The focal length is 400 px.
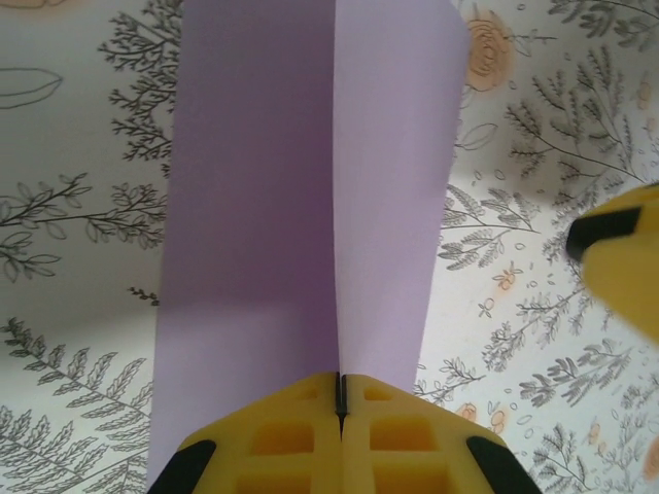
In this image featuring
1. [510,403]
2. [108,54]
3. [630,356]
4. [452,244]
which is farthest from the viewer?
[630,356]

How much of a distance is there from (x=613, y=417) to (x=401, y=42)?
27.0 centimetres

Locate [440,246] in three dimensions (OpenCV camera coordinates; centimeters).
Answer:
(4.3, 0.0, 16.2)

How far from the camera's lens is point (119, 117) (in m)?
0.103

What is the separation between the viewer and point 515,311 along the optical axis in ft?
0.630

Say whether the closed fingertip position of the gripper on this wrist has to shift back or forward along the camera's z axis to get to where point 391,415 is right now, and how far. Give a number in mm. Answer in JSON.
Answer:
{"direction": "back", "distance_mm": 22}

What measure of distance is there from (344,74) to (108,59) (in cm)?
6.7

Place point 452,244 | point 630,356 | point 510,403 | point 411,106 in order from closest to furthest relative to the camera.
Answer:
point 411,106, point 452,244, point 510,403, point 630,356

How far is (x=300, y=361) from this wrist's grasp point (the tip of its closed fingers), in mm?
47

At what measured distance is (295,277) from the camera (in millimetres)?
133

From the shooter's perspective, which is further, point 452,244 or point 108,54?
point 452,244

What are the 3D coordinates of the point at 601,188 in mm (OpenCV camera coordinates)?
(141, -31, 208)

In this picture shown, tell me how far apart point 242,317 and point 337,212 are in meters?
0.047

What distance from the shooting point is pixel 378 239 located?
148 mm

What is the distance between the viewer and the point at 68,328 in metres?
0.106

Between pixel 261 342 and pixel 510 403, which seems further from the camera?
pixel 510 403

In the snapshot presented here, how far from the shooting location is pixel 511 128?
169 mm

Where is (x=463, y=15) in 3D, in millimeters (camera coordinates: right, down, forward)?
(49, -86, 148)

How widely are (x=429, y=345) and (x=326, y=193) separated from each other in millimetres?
81

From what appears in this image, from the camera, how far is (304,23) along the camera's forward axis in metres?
0.120

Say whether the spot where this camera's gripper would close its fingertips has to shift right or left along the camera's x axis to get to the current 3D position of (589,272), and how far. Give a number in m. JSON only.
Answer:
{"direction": "right", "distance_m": 0.074}

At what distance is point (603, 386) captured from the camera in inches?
9.70

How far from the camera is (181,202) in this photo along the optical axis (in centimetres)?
11.3

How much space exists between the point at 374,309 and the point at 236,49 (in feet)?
0.323

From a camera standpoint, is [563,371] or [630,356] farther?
[630,356]

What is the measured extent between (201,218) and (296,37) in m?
0.061

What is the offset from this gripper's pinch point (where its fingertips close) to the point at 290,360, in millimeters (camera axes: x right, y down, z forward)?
(-16, 4, 43)
